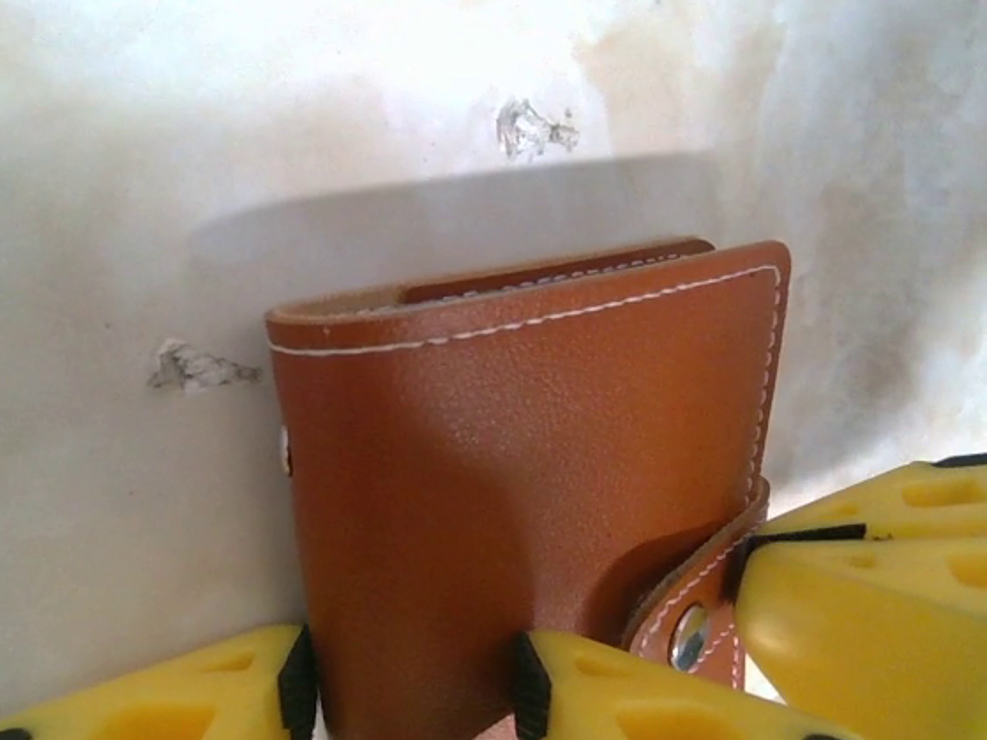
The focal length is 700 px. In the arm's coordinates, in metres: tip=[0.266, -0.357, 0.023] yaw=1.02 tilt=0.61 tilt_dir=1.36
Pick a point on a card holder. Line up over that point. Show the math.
Card holder: pixel (530, 491)
Where the gripper would land: (416, 662)
Gap right in the picture ≈ 0.010 m
Gap up in the picture ≈ 0.026 m
Picture right, in the arm's axes = (cos(yaw), sin(yaw)) = (cos(1.02), sin(1.02)) = (0.523, 0.852)
Picture up, in the arm's axes = (-sin(yaw), cos(yaw)) = (-0.852, 0.523)
Move = gap right × picture right + gap up × picture up = 0.010 × (0.523, 0.852) + 0.026 × (-0.852, 0.523) = (-0.017, 0.022) m
Target = tip + move = (0.266, -0.357) + (-0.017, 0.022) = (0.249, -0.335) m
Distance to move = √((-0.017)² + 0.022²) = 0.028 m
Already lined up (within 0.02 m)? 0.028 ≥ 0.02, so no
